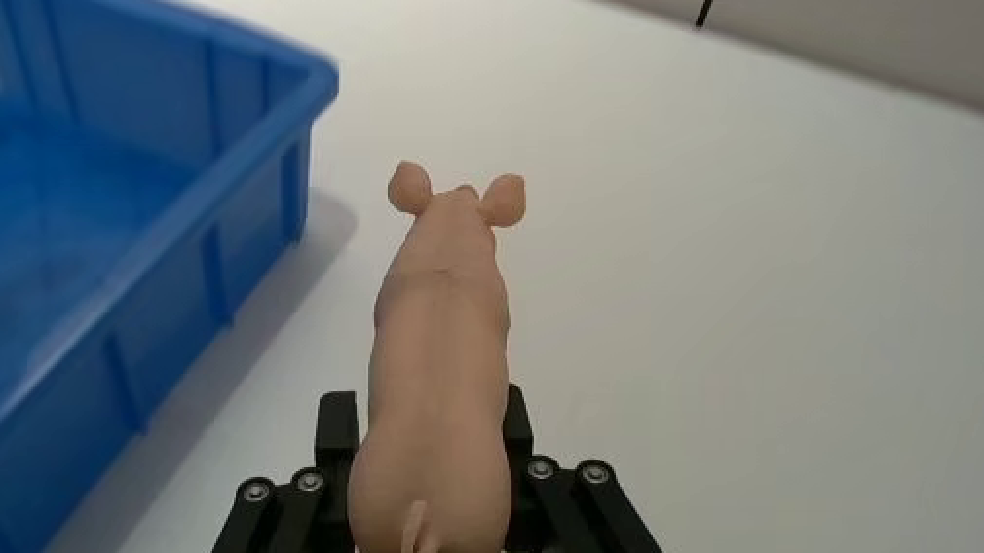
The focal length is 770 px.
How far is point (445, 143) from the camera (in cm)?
36.3
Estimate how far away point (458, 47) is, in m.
0.424
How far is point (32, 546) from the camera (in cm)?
20.3
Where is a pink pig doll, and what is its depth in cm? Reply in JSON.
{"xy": [439, 357], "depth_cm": 15.0}
